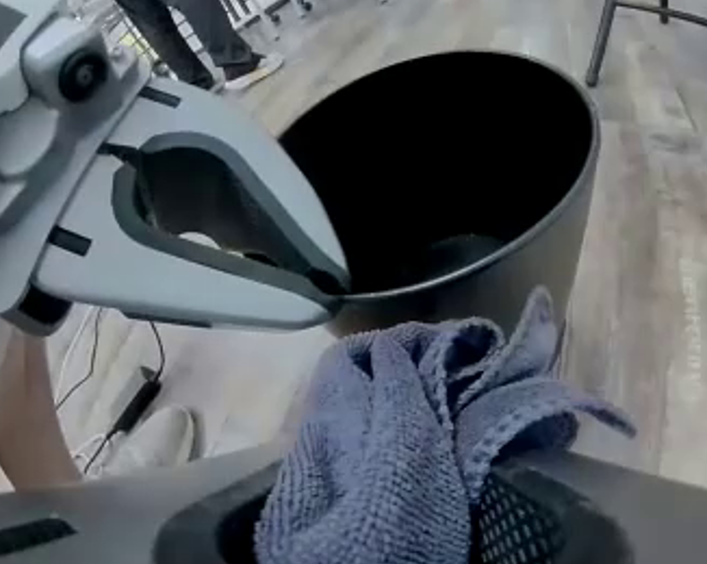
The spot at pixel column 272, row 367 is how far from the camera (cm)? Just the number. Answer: 45.7
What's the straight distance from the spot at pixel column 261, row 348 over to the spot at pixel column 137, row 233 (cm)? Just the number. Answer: 40.7
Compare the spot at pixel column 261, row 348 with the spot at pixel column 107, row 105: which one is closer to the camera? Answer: spot at pixel column 107, row 105
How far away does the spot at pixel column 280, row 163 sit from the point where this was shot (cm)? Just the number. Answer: 12.7
